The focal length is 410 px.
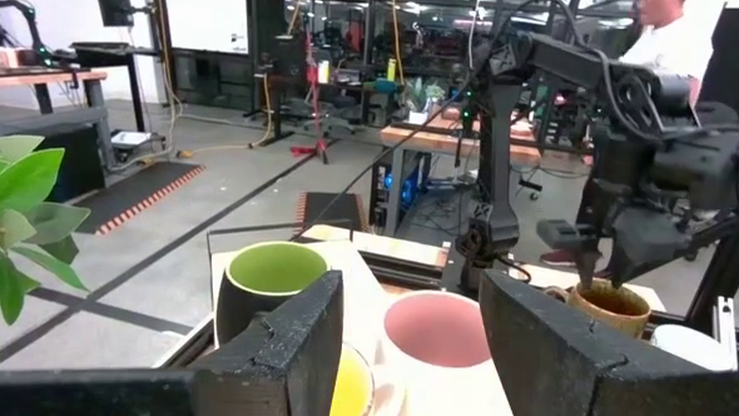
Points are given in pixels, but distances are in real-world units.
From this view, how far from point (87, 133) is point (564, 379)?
4.209 m

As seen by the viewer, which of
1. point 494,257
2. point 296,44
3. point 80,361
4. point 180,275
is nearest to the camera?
point 494,257

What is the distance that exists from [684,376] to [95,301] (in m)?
2.677

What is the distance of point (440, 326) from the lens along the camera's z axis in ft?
1.157

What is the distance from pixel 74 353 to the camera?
1.823 metres

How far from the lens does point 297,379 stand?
6.4 cm

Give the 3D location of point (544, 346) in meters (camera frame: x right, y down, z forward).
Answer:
(0.032, 0.025, 0.072)

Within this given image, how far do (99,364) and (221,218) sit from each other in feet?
5.093

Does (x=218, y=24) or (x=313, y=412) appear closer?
(x=313, y=412)

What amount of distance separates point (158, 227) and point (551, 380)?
337.4 cm

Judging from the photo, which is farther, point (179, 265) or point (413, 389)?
point (179, 265)

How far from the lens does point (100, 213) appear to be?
10.423ft

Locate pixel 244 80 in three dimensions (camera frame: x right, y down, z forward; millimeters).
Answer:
(-1732, -1765, 5682)

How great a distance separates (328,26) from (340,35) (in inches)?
6.79

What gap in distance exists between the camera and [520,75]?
0.594 m

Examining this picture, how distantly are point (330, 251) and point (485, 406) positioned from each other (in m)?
0.359

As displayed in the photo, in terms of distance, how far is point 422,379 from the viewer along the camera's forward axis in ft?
0.906

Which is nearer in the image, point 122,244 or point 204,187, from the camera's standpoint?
point 122,244

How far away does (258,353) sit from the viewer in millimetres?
62

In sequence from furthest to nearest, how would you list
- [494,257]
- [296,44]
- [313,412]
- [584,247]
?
[296,44] > [494,257] > [584,247] > [313,412]

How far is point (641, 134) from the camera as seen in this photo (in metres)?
0.437

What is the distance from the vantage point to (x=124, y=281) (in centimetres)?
237.8

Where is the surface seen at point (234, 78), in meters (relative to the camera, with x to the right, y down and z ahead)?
(-1.869, -1.798, 5.674)
